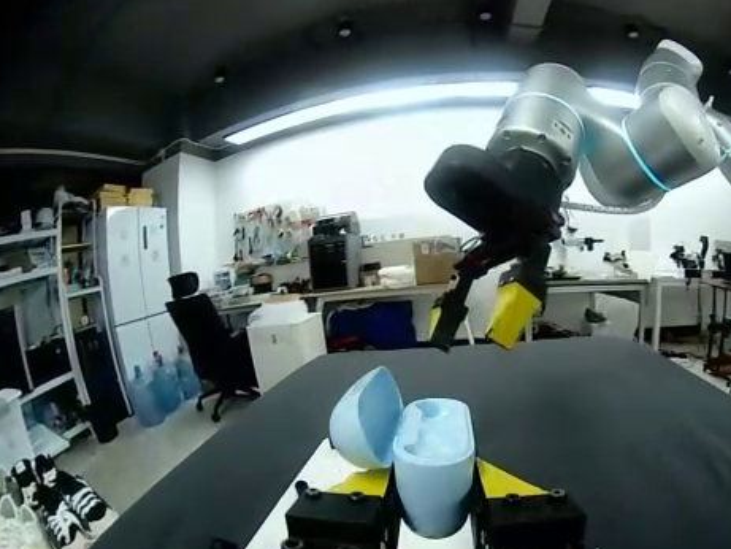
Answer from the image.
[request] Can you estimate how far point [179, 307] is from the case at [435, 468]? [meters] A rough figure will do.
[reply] Somewhere around 2.41m.
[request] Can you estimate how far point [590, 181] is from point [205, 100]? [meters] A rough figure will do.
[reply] Somewhere around 3.97m.
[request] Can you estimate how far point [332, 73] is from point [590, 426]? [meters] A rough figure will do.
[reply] Somewhere around 3.41m.
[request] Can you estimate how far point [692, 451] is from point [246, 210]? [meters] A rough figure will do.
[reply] Somewhere around 4.01m.
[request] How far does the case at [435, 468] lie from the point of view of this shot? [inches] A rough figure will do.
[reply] I'd estimate 3in.
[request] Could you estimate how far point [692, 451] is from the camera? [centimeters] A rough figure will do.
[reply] I'd estimate 16cm.
